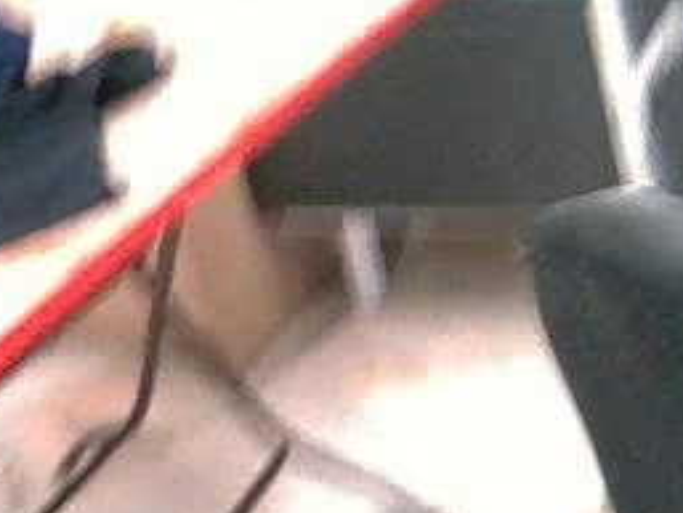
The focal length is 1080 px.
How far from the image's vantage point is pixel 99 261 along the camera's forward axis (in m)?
0.513

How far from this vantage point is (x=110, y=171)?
59.2 centimetres

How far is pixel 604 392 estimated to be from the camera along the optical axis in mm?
97

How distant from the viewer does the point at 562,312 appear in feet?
0.346

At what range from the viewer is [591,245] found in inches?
3.89

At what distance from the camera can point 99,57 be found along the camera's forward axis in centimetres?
73.5

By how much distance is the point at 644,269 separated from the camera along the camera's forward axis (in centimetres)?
8.9

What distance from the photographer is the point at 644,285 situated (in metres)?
0.089

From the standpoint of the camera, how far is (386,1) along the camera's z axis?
785mm
